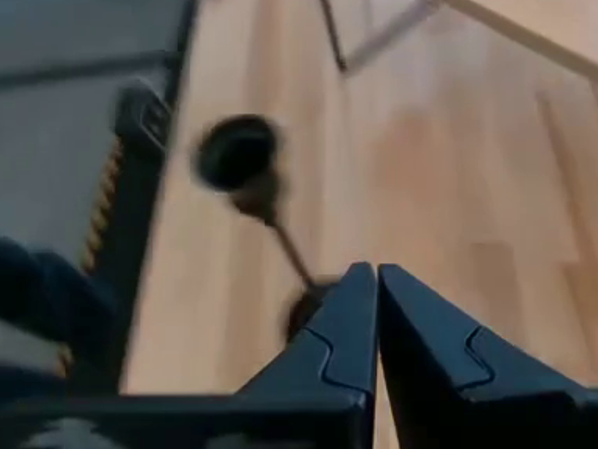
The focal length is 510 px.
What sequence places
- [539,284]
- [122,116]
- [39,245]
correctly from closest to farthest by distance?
[539,284] → [122,116] → [39,245]

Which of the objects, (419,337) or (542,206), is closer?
(419,337)

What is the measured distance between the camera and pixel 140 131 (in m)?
0.42

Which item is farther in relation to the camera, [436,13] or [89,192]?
[89,192]

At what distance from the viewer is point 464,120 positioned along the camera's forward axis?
403mm

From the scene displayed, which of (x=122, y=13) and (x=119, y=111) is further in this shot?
(x=122, y=13)

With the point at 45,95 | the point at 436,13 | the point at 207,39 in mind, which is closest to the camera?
the point at 436,13

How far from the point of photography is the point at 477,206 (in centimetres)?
36.5

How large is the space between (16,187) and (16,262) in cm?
73.6

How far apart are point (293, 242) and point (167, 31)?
166.7cm

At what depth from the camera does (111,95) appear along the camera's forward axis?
1.74 meters

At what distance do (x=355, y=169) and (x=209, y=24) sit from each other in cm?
25.2

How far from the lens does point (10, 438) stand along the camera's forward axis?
0.118 feet

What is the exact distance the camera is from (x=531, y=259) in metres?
0.34

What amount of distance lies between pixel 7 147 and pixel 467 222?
1751 mm

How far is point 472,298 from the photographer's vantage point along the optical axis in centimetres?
33.8

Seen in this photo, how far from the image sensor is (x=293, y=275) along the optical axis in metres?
0.38

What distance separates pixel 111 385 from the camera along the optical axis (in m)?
0.38

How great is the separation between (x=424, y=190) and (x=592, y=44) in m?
0.17

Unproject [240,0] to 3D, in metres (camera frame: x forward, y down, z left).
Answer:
(0.543, -0.239, 0.062)

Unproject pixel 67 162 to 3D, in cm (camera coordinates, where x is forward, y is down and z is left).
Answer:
(162.7, -19.2, 71.3)

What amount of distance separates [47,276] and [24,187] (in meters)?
0.67

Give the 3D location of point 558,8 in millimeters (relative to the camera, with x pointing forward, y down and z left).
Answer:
(247, -110, -133)
